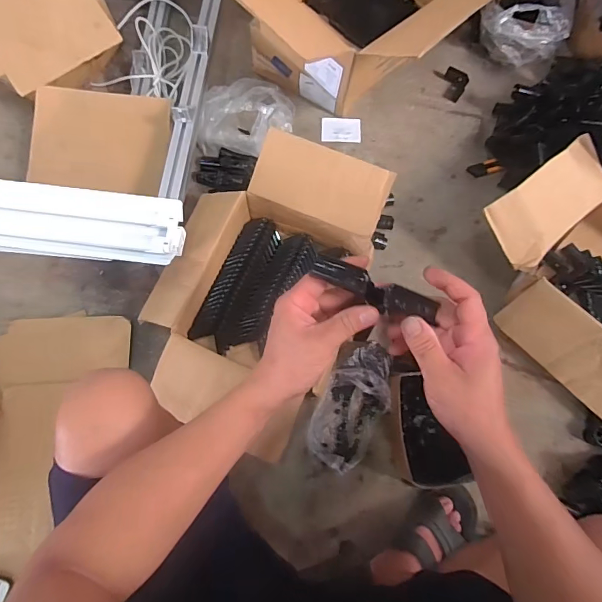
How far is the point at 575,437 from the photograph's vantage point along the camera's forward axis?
0.864 meters

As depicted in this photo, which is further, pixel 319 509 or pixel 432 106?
pixel 432 106

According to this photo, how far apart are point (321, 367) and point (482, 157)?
0.826 meters

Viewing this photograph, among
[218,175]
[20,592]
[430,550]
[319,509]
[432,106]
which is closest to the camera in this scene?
[20,592]

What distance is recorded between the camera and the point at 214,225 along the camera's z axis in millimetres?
813

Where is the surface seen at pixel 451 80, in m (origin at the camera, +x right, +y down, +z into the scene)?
(0.380, -0.562, 1.037)

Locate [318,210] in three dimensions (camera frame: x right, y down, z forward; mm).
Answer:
(34, -180, 804)

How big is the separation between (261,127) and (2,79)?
1.945 ft

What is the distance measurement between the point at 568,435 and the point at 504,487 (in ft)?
2.047

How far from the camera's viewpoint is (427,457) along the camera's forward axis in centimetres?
82.6

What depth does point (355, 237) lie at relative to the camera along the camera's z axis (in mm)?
806

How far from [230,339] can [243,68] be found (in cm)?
70.4

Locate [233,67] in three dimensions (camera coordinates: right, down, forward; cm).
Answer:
(-17.4, -60.2, 102.9)

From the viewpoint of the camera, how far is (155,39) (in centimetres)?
100.3

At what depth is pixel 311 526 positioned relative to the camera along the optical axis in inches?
32.68

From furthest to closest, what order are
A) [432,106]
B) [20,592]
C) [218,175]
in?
[432,106] > [218,175] > [20,592]

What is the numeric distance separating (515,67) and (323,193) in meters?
0.691

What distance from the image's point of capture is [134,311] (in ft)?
2.904

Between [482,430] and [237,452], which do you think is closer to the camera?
[482,430]

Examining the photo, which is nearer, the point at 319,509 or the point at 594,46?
the point at 319,509

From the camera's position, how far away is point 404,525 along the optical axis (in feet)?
2.518

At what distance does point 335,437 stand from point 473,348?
1.758ft

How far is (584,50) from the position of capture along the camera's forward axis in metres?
1.055
